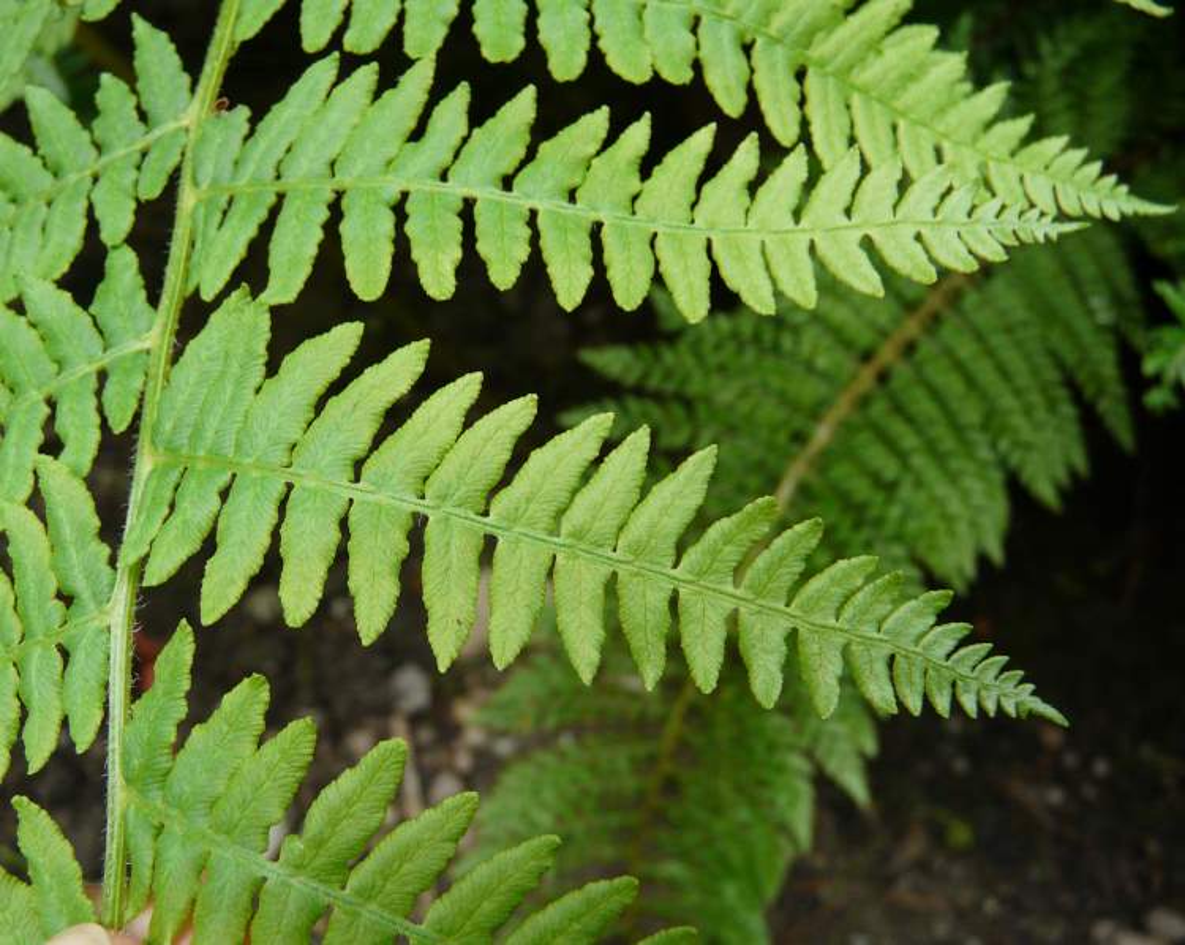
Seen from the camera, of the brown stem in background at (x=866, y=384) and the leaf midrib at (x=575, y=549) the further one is the brown stem in background.
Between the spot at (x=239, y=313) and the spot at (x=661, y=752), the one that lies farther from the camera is the spot at (x=661, y=752).
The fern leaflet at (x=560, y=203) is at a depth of 209 millimetres.
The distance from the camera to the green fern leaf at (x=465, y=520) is 198 millimetres.
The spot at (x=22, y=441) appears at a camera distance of 211 millimetres.
